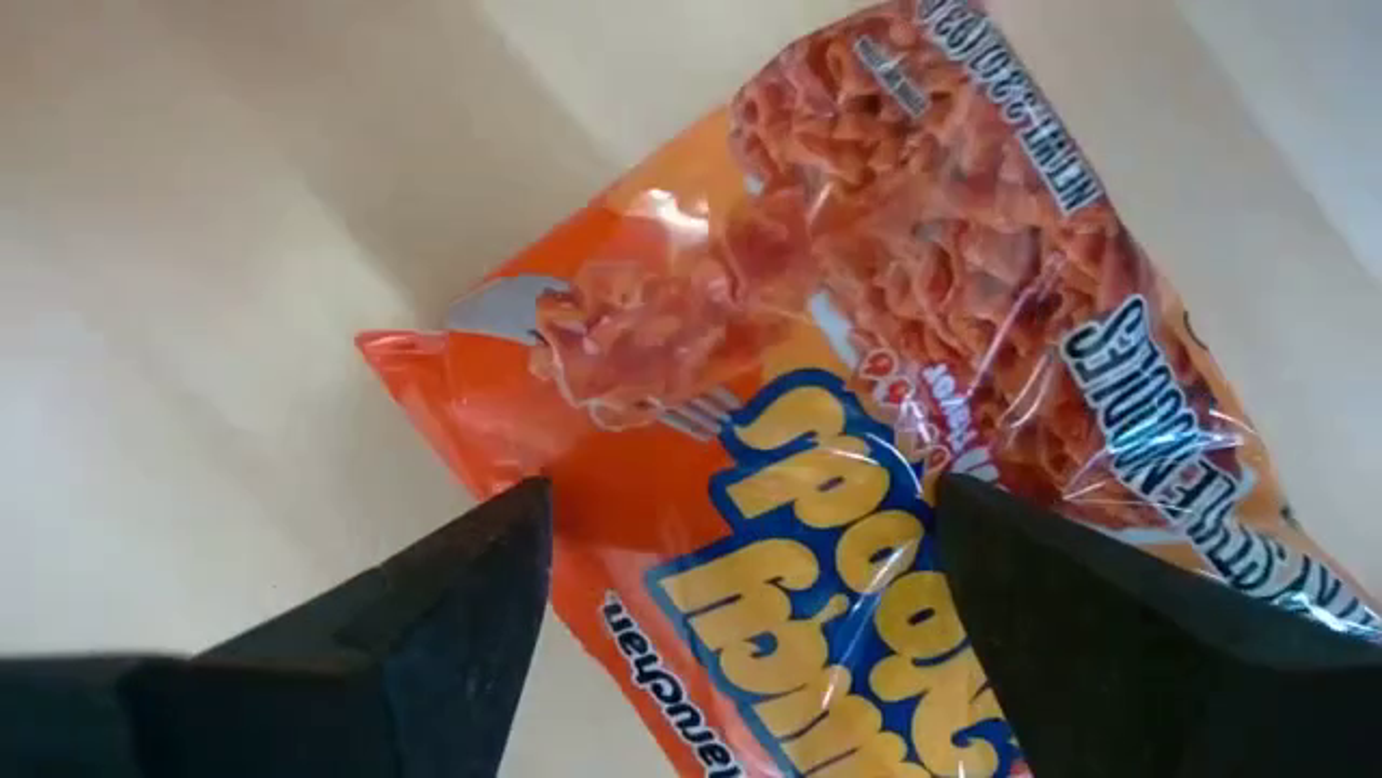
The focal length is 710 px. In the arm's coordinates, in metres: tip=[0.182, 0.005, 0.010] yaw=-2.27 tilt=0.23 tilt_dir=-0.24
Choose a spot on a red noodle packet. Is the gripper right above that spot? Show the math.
Red noodle packet: pixel (929, 344)
Spot straight below the gripper: (757, 508)
Error right in the picture ≈ 0.025 m
Error up in the picture ≈ 0.026 m
Picture right, in the arm's axes = (cos(yaw), sin(yaw)) = (cos(-2.27), sin(-2.27)) = (-0.644, -0.765)
Picture up, in the arm's axes = (-sin(yaw), cos(yaw)) = (0.765, -0.644)
Move = error right × picture right + error up × picture up = 0.025 × (-0.644, -0.765) + 0.026 × (0.765, -0.644) = (0.004, -0.036) m
Target = tip + move = (0.182, 0.005) + (0.004, -0.036) = (0.186, -0.031) m
Distance to move = √(0.004² + (-0.036)²) = 0.036 m
Lined up (within 0.02 m)? 0.036 ≥ 0.02, so no
